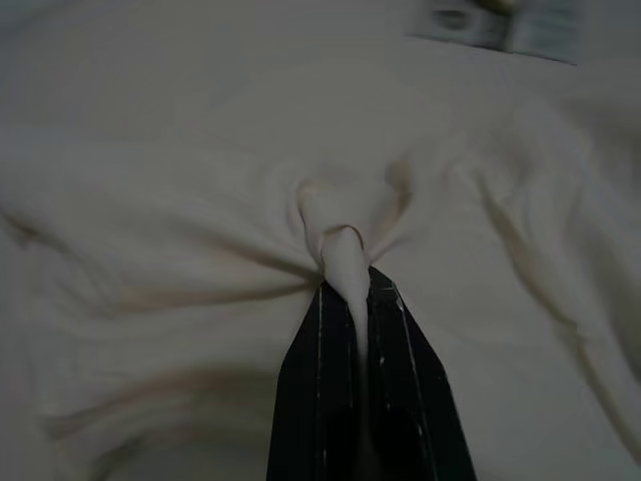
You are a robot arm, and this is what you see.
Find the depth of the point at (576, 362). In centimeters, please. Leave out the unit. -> 10.7
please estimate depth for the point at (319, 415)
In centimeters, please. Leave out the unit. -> 6.6
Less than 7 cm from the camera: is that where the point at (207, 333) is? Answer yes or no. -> no
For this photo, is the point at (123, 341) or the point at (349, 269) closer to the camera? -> point at (349, 269)
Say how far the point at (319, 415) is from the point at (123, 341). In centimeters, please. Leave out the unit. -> 7.1
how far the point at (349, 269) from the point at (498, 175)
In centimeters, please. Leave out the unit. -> 8.1
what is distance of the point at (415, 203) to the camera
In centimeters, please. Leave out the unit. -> 13.4
